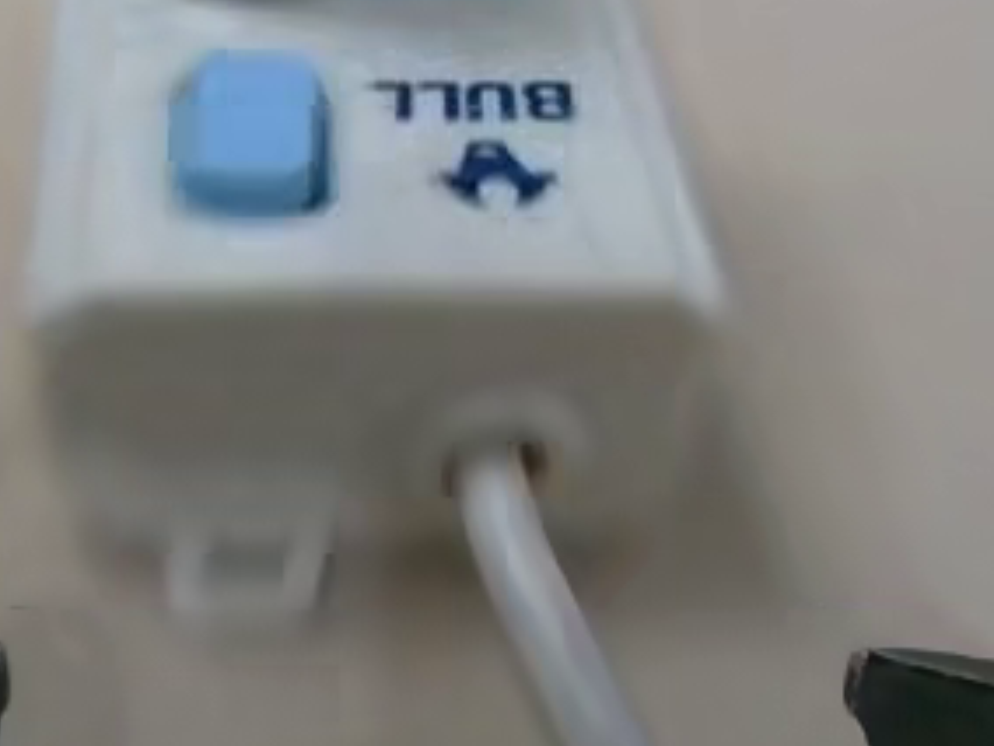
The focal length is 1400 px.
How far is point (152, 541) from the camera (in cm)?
12.4
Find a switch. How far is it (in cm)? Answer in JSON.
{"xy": [253, 131], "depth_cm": 11.3}
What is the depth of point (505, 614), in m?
0.112
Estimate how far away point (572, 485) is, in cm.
12.2
